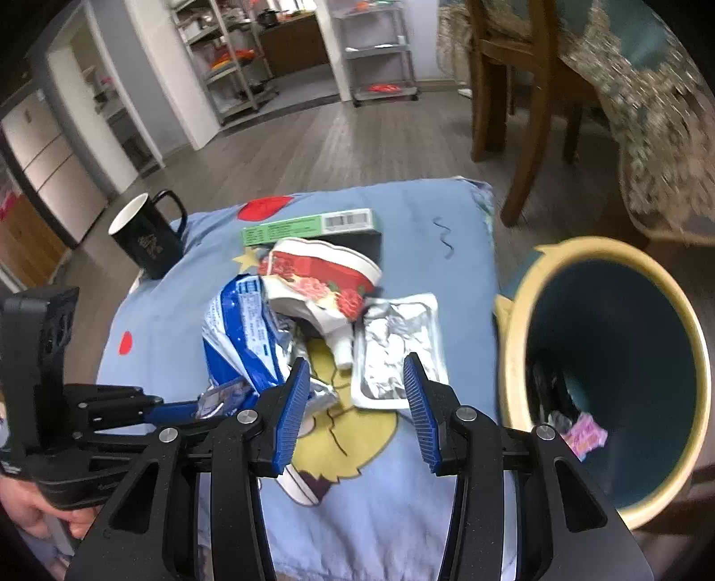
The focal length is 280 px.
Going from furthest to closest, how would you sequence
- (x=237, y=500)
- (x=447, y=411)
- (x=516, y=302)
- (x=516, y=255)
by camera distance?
(x=516, y=255), (x=516, y=302), (x=447, y=411), (x=237, y=500)

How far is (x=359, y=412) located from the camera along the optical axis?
19.4 cm

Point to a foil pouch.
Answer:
(398,353)

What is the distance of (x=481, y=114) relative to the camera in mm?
608

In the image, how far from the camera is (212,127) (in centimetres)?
166.0

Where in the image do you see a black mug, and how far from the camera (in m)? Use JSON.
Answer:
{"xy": [150, 239], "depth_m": 0.297}

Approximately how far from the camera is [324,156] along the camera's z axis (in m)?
0.932

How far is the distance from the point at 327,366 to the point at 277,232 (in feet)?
0.419

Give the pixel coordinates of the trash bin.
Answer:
[612, 371]

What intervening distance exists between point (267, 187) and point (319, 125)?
21.12 inches

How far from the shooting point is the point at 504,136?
701 mm

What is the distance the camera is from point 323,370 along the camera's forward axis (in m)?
0.220

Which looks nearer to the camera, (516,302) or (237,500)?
(237,500)

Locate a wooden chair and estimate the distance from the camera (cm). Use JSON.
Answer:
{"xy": [542, 93], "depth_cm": 28.6}

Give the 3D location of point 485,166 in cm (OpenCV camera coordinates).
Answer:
(39.0, -39.2, 71.0)

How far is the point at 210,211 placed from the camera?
3.023 ft

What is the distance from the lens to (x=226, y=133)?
62.92 inches

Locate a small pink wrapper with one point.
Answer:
(586, 434)

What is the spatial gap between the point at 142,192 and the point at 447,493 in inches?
93.43

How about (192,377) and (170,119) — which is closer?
(192,377)

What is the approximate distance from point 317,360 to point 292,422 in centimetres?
14.1

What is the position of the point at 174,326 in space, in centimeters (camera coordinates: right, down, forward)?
(-22.5, 3.9, 28.1)
